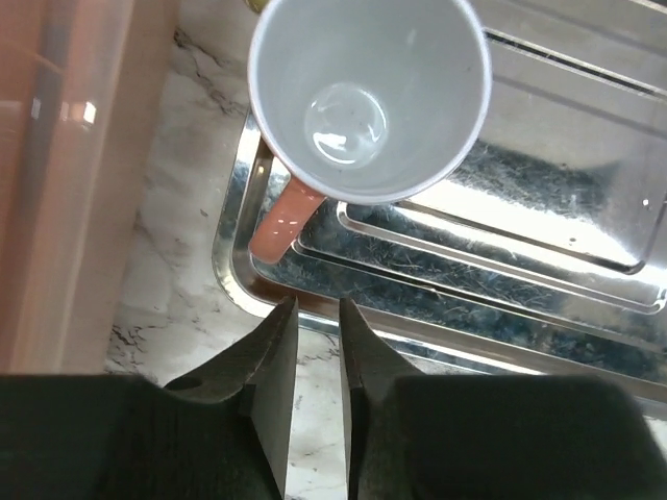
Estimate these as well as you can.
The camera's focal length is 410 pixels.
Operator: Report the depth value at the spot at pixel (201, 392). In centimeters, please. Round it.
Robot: About 7 centimeters.
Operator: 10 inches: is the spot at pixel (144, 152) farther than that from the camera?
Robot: No
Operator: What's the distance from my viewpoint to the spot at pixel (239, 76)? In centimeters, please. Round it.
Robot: Estimated at 23 centimeters.
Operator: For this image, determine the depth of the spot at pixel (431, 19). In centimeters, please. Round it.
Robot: Close to 14 centimeters.
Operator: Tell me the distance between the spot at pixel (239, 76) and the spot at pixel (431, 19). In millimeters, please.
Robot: Best guess: 124 millimeters.
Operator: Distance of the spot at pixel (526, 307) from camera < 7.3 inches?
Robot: No
